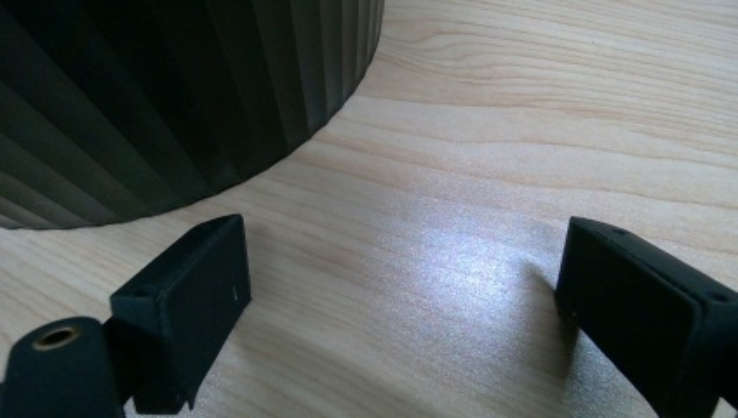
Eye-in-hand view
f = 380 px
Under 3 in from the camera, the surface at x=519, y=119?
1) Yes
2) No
2

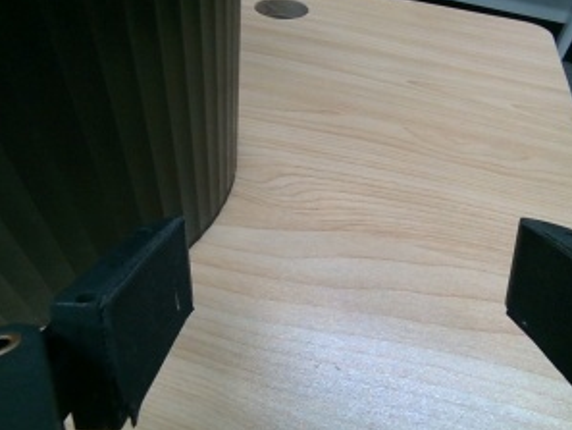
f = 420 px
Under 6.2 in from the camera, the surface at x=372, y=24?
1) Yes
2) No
2

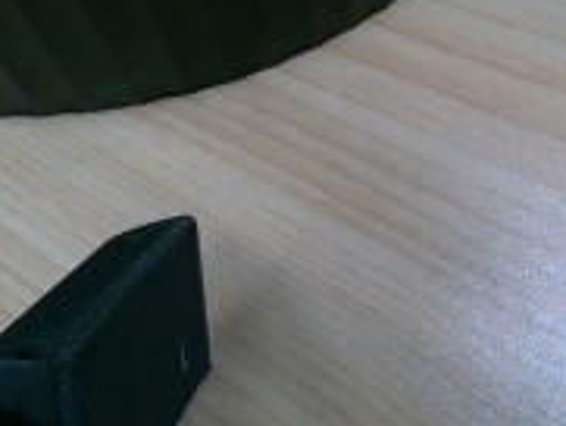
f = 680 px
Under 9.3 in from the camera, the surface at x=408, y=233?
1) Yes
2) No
1

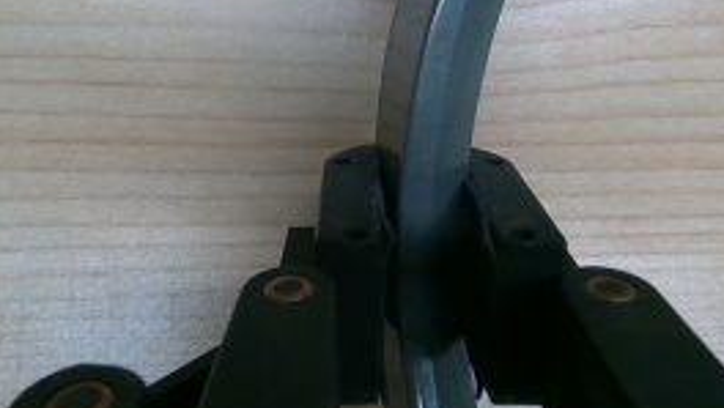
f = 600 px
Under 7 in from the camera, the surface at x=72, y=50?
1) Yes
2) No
1

